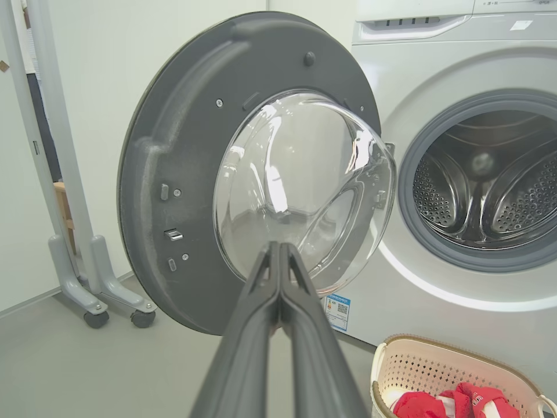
At what distance from the camera does pixel (125, 397) appear? Answer in centimeters. Leave out the unit. Answer: 59.2
Figure out whether pixel (380, 49) or pixel (43, 205) is nearer the camera. Answer: pixel (380, 49)
Tell me if pixel (81, 134) is nearer to the camera than 100 centimetres. Return a boolean. Answer: true
Which of these two is further from the camera: pixel (467, 226), pixel (395, 109)? Answer: pixel (467, 226)
If I drew a straight line from pixel (241, 213) to pixel (395, 109), how long would it be? Answer in centimeters. Leave out the unit. Answer: 40.0
Could you estimate how far pixel (241, 213) is from the camera? Answer in centimeters. Leave out the unit. Answer: 34.1
